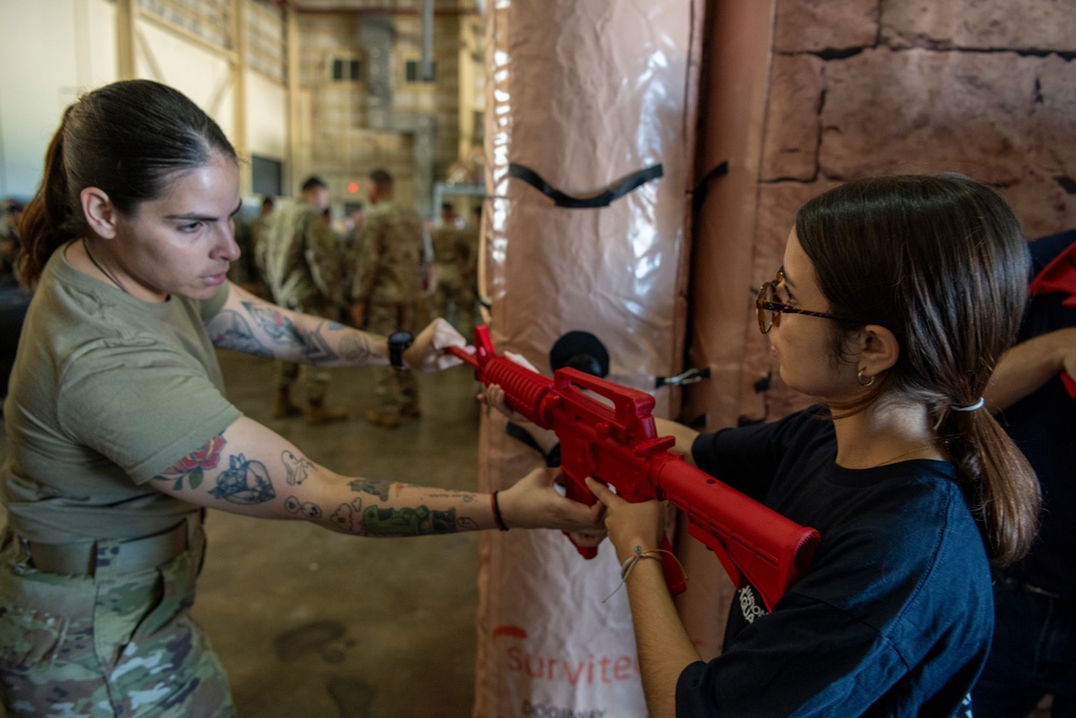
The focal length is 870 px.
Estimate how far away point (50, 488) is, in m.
1.368
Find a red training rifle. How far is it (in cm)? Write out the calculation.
Position in the image: (649, 468)
Opposite edges: (449, 349), (801, 575)
Size in pixels = sqrt((801 - 449)**2 + (575 - 349)**2) = 418 px
Physical size ~ 58.2 cm
Distance = focal length * physical size / size in pixels = 870 * 58.2 / 418 = 121.1 cm
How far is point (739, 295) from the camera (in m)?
1.664
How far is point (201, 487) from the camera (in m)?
1.314
